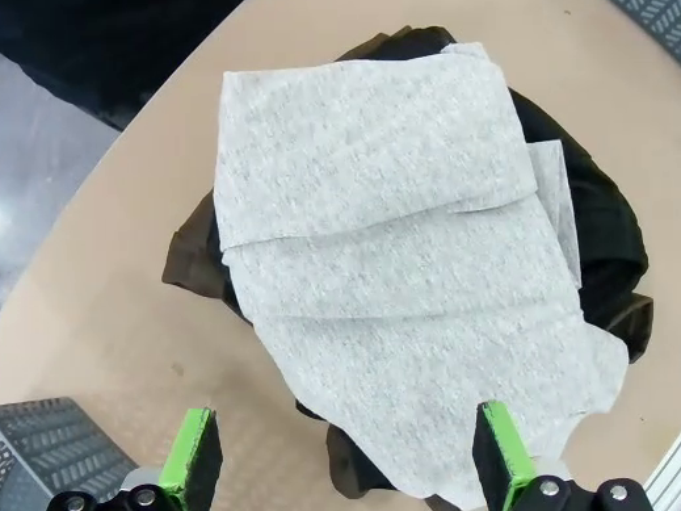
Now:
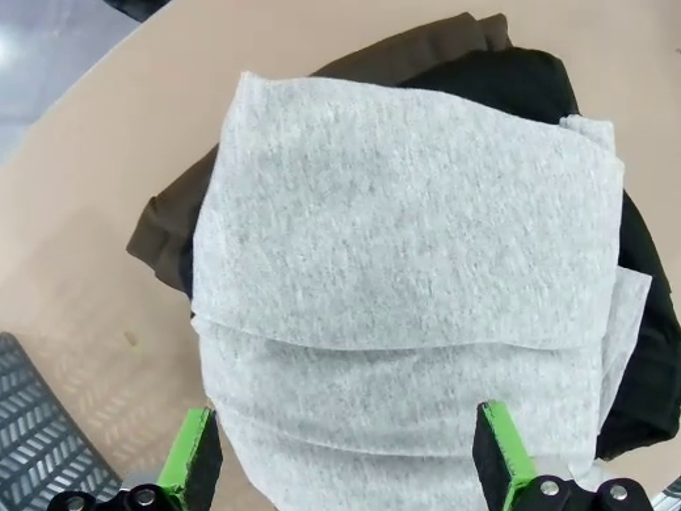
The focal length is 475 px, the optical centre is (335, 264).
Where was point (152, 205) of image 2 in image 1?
[178, 236]
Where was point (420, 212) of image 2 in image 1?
[361, 131]
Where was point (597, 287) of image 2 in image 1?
[510, 149]
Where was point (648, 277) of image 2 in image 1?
[557, 141]
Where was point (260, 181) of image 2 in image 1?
[249, 135]
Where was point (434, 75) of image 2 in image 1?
hidden
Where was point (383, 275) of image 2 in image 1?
[347, 174]
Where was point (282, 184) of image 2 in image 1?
[264, 133]
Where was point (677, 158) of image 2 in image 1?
[595, 94]
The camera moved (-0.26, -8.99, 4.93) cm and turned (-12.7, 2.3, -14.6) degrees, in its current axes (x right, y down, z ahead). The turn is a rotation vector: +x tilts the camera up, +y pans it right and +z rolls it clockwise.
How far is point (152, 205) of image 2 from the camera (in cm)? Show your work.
In image 1: (178, 236)
Lens distortion: too large to triangulate
Depth by eye ≈ 26.8 cm
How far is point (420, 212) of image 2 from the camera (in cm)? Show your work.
In image 1: (361, 131)
Lens distortion: small
With the camera's turn undone = (361, 131) rotated by (12.7, -2.3, 14.6) degrees = (393, 19)
Parallax in y = 19 - 212 = -193 px
Pixels from centre = 19 - 264 = -245 px
Depth = (focal length × move down - pixels from centre × move ahead) / parallax = (475 × (-8.99) - (-245) × 4.93) / (-193) = (-4270.25 - (-1207.85)) / (-193) = -3062.4 / (-193) = 15.9 cm
